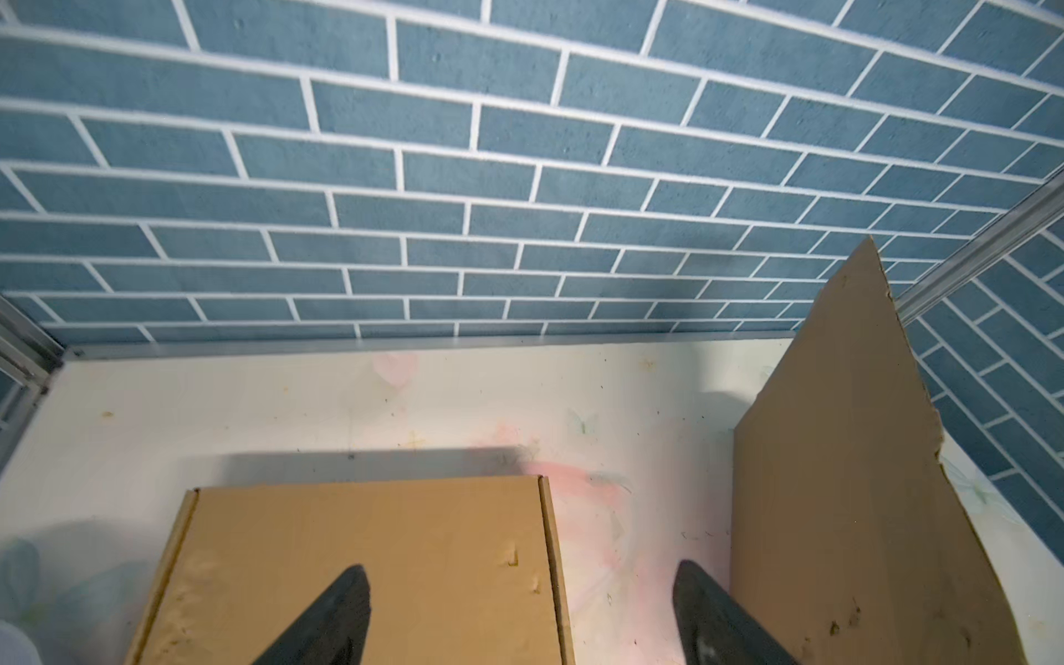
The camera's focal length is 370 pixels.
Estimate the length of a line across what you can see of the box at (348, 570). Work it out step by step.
Physical size ≈ 28.7 cm
Edges: (158, 570), (561, 570)
Size in pixels = 561 - 158 = 403 px
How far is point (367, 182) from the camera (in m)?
0.332
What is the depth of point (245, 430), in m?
0.369
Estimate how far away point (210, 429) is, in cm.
36.4
